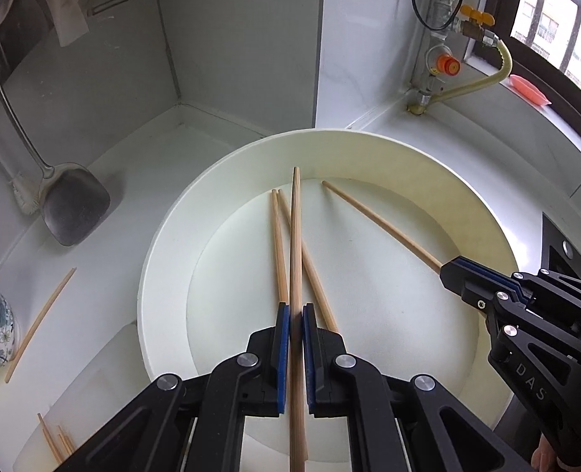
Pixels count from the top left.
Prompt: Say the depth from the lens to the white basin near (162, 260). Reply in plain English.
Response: In this image, the depth of the white basin near (162, 260) is roughly 16.5 centimetres.

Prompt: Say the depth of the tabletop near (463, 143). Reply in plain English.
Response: In this image, the depth of the tabletop near (463, 143) is roughly 36.5 centimetres.

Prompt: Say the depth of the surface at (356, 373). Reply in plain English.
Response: In this image, the depth of the surface at (356, 373) is roughly 6.8 centimetres.

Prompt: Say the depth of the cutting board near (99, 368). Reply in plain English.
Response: In this image, the depth of the cutting board near (99, 368) is roughly 16.8 centimetres.

